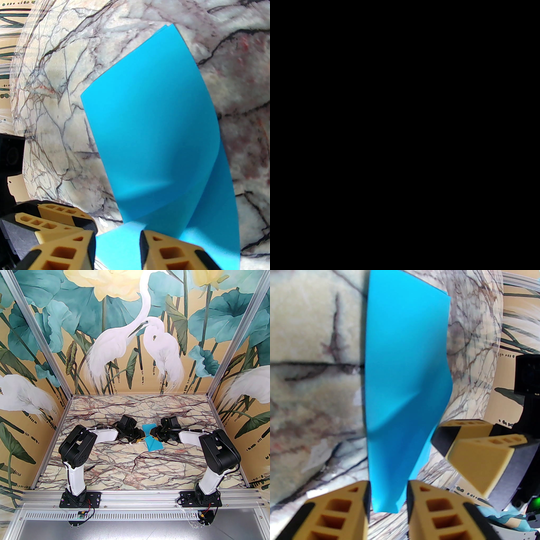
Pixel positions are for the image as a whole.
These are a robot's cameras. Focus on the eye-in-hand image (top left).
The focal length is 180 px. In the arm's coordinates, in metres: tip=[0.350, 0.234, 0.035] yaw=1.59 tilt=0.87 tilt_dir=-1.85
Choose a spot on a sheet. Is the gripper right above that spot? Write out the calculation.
Sheet: at (156, 132)
Where the gripper would land: (158, 202)
Gap right in the image ≈ -0.006 m
Gap up in the image ≈ 0.046 m
Image right, in the arm's axes = (cos(yaw), sin(yaw)) = (cos(1.59), sin(1.59)) = (-0.019, 1.000)
Image up, in the arm's axes = (-sin(yaw), cos(yaw)) = (-1.000, -0.019)
Move = gap right · image right + gap up · image up = -0.006 · (-0.019, 1.000) + 0.046 · (-1.000, -0.019) = (-0.046, -0.007) m
New position = tip + move = (0.350, 0.234) + (-0.046, -0.007) = (0.304, 0.227) m
Length of the move = √((-0.046)² + (-0.007)²) = 0.047 m
Lined up (within 0.02 m)? 0.047 ≥ 0.02, so no
